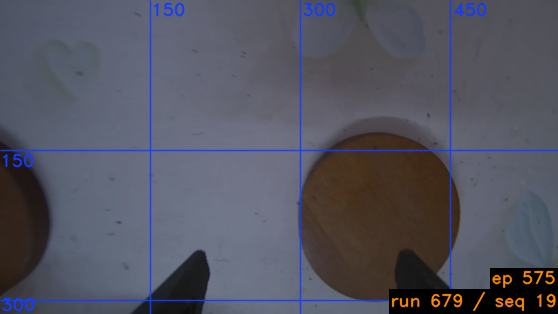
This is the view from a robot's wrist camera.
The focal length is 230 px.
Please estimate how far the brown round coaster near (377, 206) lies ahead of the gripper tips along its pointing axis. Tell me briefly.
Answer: Approximately 2.1 inches.
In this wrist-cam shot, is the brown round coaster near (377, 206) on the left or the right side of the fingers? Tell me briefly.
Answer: My answer: right.
